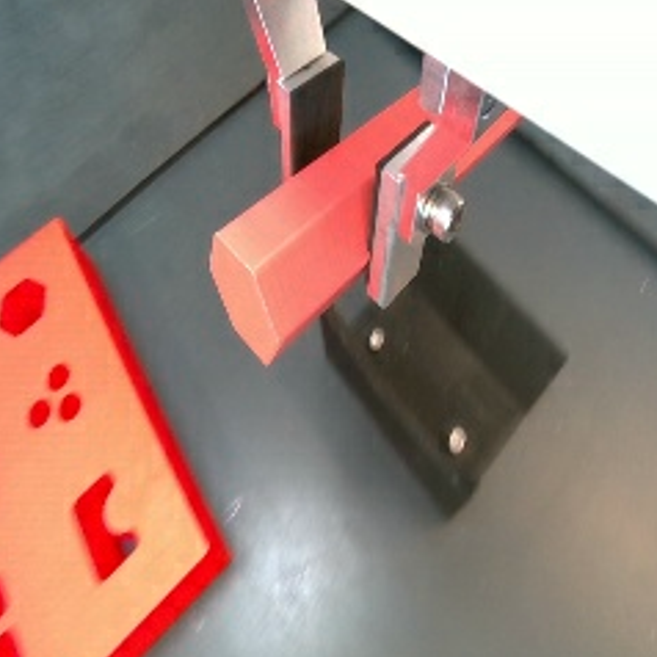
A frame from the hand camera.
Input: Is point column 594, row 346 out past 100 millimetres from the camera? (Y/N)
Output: Y.
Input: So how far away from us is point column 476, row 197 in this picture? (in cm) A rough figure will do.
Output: About 36 centimetres.
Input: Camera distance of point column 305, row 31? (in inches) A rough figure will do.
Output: About 5 inches.
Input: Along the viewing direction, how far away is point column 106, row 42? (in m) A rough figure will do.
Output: About 0.35 metres.
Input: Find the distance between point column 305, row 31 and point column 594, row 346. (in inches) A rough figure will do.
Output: About 11 inches.
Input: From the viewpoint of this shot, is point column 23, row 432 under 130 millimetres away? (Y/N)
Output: N.
